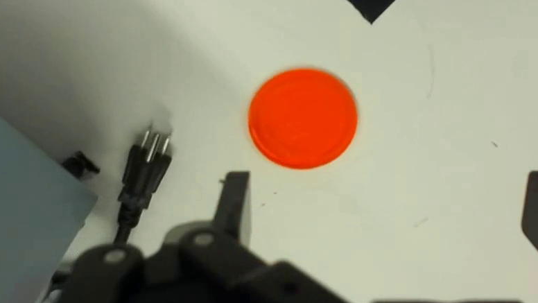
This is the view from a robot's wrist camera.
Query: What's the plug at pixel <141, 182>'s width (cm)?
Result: Probably around 2.1 cm.
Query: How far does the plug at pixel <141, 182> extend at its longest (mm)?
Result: About 65 mm.
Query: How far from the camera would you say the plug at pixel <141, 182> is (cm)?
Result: Estimated at 31.1 cm.
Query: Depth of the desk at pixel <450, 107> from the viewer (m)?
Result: I'd estimate 0.312 m.
